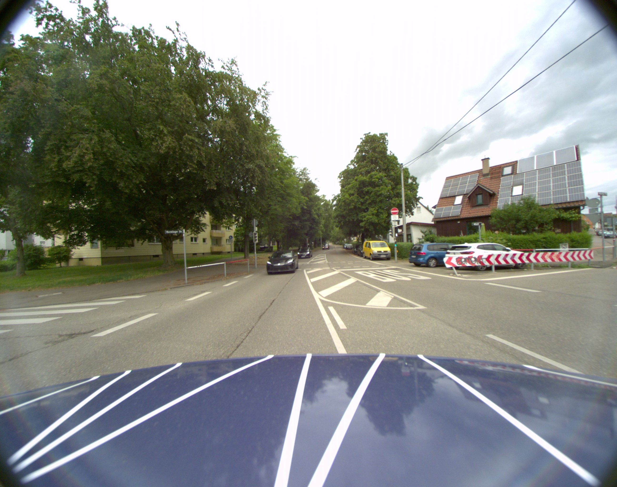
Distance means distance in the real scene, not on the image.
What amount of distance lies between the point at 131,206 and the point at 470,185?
30.2 m

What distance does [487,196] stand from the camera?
67.4 feet

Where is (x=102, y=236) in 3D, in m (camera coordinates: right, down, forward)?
(-15.67, -0.69, 16.36)

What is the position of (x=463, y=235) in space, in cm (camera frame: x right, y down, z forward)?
(1526, -102, 2152)

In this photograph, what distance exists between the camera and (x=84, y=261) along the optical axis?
23.7 meters

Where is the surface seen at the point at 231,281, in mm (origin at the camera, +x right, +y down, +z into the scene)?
(-4575, 2092, 12636)

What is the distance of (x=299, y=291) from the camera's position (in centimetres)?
877

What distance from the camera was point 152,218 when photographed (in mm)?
15781

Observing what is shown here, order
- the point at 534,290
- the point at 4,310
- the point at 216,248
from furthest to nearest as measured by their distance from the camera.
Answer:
the point at 216,248
the point at 4,310
the point at 534,290

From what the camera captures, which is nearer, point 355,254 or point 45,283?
point 45,283

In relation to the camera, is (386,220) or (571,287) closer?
(571,287)

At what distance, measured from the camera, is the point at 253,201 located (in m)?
23.7

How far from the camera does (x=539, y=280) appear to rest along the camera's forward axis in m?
8.62

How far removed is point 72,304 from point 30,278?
42.7 feet

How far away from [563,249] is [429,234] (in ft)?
41.6

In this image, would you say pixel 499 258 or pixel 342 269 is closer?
pixel 499 258

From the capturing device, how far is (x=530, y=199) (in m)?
16.3

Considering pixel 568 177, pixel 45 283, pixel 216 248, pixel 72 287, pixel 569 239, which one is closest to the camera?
pixel 72 287

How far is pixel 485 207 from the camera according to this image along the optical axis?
67.8ft

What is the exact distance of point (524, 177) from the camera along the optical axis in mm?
20181

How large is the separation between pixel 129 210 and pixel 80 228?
5453 millimetres

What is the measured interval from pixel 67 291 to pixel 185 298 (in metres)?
8.25

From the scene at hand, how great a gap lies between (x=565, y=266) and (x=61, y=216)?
103 ft
